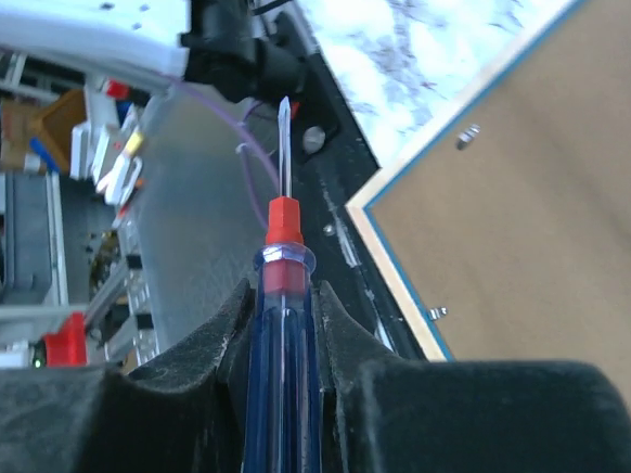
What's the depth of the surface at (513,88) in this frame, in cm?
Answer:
Approx. 30.8 centimetres
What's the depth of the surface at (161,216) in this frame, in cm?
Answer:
Approx. 73.9 centimetres
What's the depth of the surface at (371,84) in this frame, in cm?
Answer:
Approx. 41.7 centimetres
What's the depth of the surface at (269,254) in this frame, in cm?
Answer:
Approx. 13.4 centimetres
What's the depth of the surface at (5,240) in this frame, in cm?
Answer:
Approx. 182.1 centimetres
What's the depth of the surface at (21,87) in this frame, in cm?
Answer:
Approx. 212.6 centimetres
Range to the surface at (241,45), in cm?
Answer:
Approx. 39.2 centimetres
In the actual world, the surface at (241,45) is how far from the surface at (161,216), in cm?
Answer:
Approx. 42.6 centimetres
